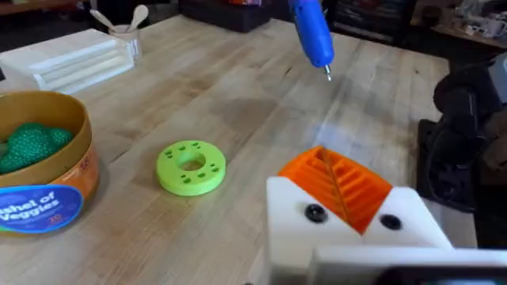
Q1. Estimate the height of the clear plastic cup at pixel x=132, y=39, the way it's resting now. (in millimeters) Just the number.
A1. 56

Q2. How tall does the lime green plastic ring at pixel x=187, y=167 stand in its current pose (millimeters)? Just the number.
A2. 22

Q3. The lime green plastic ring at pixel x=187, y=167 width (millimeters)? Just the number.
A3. 85

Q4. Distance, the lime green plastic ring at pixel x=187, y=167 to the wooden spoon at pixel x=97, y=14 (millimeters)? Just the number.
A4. 396

